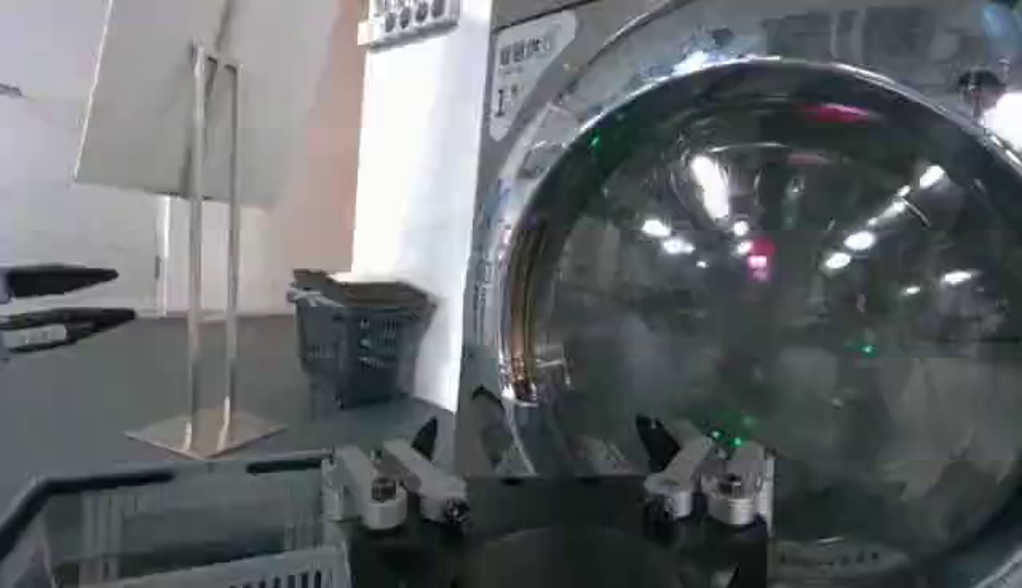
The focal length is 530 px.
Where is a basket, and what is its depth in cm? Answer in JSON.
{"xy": [363, 318], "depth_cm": 167.0}
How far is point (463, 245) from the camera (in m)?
1.868
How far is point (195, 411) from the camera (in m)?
1.391
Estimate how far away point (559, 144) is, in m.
0.531
